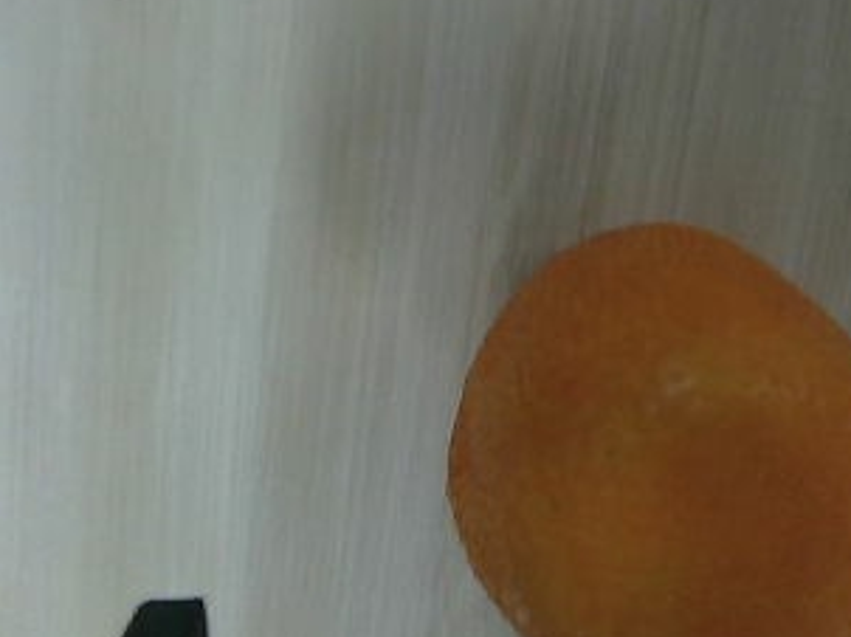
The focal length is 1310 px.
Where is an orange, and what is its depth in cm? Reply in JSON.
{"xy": [677, 466], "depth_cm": 18.4}
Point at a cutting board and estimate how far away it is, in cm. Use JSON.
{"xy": [291, 46], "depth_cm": 23.7}
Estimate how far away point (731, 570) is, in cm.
18.5
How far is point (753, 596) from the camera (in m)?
0.186
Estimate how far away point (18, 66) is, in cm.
23.8
